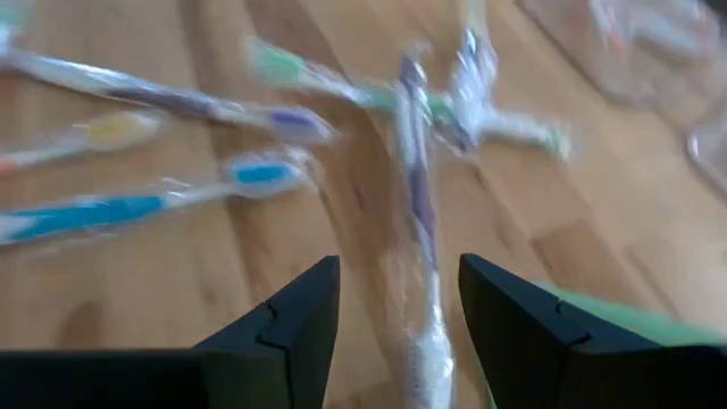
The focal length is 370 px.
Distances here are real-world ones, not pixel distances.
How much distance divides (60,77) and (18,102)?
2.4cm

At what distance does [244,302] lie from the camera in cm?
15.4

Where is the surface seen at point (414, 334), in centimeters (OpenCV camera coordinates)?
(1.8, 5.5, 15.3)

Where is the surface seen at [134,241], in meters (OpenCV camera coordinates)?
(-0.106, 0.017, 0.163)

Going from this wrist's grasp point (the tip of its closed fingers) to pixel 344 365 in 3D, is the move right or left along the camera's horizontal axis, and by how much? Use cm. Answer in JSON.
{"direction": "left", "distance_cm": 2.1}

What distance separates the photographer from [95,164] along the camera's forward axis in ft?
0.59

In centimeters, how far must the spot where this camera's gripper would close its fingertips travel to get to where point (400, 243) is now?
6.5

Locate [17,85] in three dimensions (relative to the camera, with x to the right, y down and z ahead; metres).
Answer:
(-0.195, -0.065, 0.201)

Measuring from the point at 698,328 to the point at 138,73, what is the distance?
317 mm

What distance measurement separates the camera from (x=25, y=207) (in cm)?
16.6

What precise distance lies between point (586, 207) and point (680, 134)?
0.315 feet

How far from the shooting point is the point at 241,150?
0.19m

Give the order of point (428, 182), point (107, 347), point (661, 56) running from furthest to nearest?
point (661, 56) > point (428, 182) > point (107, 347)

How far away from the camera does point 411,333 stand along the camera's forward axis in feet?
0.50

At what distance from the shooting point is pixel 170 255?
0.530ft

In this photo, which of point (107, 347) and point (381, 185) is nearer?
point (107, 347)

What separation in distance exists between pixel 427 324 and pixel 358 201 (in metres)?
0.07

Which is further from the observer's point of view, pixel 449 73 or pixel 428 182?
pixel 449 73

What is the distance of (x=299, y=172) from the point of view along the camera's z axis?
0.580ft

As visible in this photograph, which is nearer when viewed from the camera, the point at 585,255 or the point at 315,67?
the point at 585,255

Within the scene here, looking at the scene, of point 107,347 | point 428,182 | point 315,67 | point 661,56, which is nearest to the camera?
point 107,347

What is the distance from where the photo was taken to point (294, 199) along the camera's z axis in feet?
0.59

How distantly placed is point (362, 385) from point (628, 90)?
246mm

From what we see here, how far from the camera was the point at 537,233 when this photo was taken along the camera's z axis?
7.19 inches

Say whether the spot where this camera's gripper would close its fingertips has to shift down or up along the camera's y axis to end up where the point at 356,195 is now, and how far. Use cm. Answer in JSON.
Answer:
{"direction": "up", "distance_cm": 2.2}

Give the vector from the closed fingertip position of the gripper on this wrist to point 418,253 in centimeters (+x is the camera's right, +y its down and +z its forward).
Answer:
(1.2, 0.5, 6.3)

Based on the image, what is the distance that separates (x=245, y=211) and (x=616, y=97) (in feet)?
0.79
